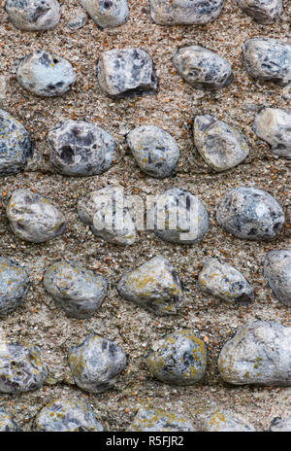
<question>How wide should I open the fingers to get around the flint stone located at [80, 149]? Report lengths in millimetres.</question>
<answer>It measures about 103mm.</answer>
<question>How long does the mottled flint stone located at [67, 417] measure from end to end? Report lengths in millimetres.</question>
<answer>Around 97mm long.</answer>
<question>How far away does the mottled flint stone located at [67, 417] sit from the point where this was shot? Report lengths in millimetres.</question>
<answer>Approximately 1110mm.</answer>
